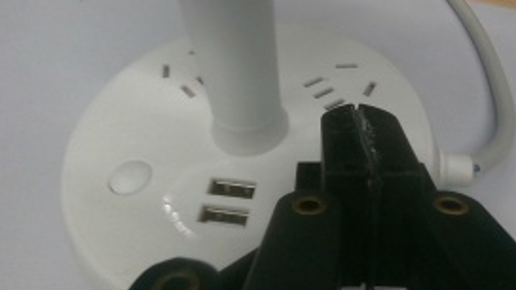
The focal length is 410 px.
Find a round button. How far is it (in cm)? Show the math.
Pixel: (131, 175)
Edges: (110, 178), (150, 178)
Size in pixels = 150 - 110 = 40 px
True size ~ 1.2 cm
Distance from the camera = focal length * true size / size in pixels = 410 * 1.2 / 40 = 12.3 cm
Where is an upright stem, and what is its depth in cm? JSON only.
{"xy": [222, 14], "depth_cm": 8.9}
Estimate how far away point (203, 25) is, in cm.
9.1
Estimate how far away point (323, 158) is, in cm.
8.2
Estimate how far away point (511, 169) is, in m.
0.155
